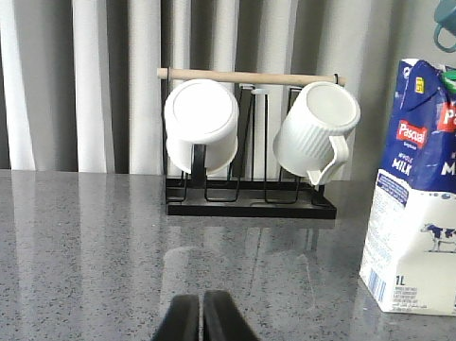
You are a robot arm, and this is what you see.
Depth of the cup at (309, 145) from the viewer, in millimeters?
Depth: 554 millimeters.
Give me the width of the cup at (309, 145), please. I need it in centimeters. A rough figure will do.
It measures about 8 centimeters.
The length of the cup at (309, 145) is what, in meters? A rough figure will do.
About 0.12 meters.
